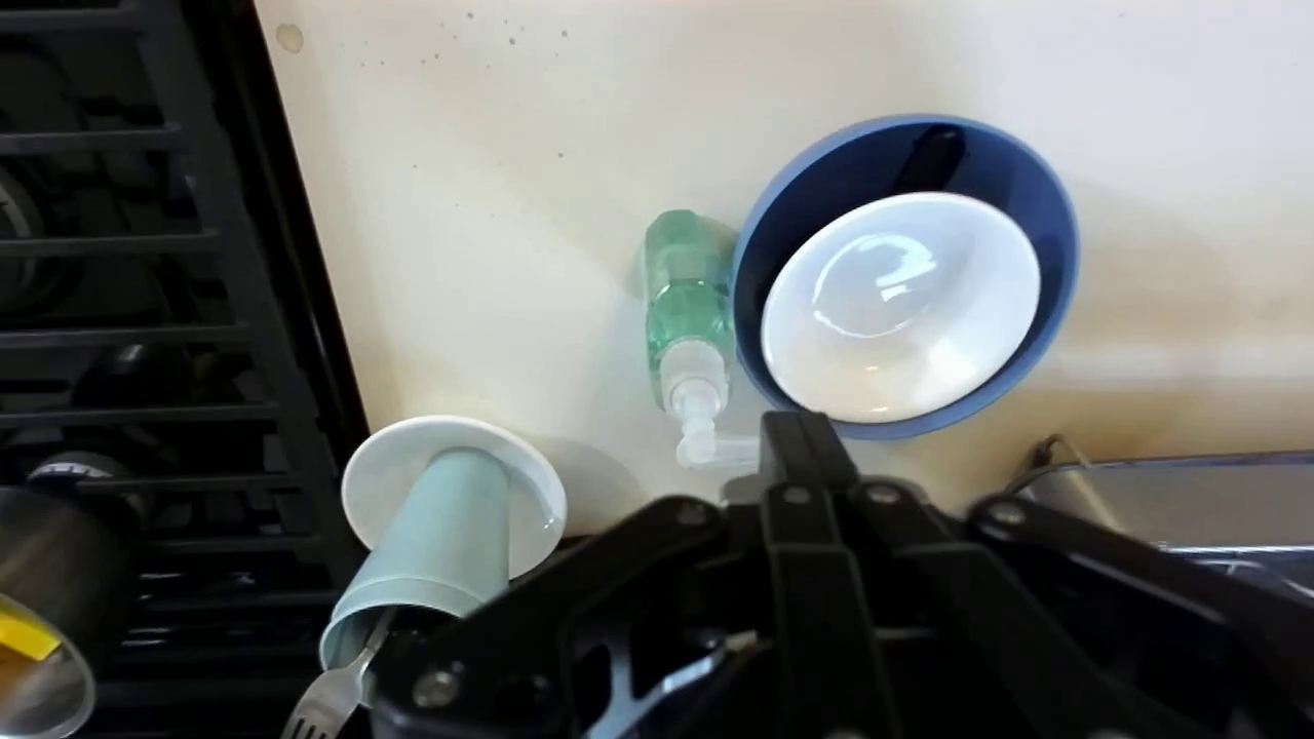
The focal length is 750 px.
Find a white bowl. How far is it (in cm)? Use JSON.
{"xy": [903, 308], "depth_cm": 41.0}
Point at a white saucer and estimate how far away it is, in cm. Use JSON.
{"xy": [384, 471], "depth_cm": 47.0}
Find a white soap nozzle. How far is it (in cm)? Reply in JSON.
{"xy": [703, 432], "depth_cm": 30.0}
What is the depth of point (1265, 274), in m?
0.443
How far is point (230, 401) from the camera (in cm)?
45.6
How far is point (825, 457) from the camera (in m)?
0.145
